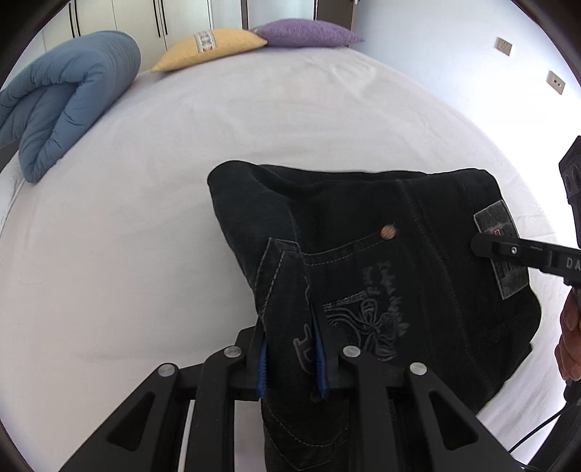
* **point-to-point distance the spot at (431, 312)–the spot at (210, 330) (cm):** 16
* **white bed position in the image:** (145, 217)
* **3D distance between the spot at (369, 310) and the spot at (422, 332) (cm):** 4
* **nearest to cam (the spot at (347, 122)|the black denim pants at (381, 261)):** black denim pants at (381, 261)
